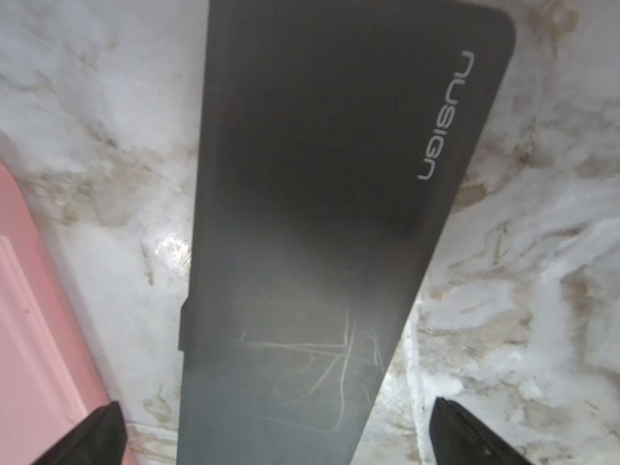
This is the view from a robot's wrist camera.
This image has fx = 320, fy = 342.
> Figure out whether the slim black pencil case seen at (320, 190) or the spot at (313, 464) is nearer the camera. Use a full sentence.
Between the slim black pencil case seen at (320, 190) and the spot at (313, 464), the nearer to the camera turns out to be the slim black pencil case seen at (320, 190).
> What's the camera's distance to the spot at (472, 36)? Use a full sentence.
In this image, the depth of the spot at (472, 36) is roughly 0.074 m.
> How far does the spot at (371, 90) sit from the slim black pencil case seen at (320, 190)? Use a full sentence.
The Euclidean distance from the slim black pencil case seen at (320, 190) to the spot at (371, 90) measures 0.025 m.
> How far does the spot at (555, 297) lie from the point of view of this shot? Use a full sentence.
In camera coordinates, the spot at (555, 297) has a depth of 0.128 m.
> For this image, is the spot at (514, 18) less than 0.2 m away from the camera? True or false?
True
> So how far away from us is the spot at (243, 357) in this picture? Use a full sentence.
Along the camera's viewing axis, the spot at (243, 357) is 0.103 m out.
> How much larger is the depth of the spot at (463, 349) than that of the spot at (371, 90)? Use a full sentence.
In this image, the spot at (463, 349) is behind the spot at (371, 90) by roughly 0.059 m.
